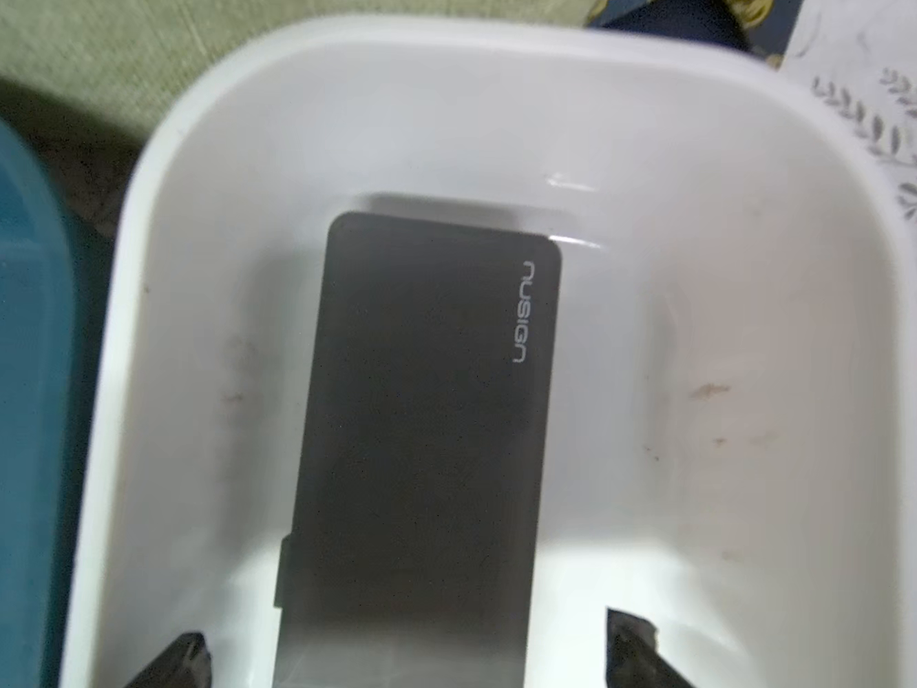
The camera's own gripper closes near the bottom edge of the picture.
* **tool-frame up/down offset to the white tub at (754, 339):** Up by 0.045 m
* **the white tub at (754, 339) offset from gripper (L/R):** Right by 0.095 m
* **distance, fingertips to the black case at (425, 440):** 0.053 m
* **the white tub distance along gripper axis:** 0.059 m
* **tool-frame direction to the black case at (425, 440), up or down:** Up
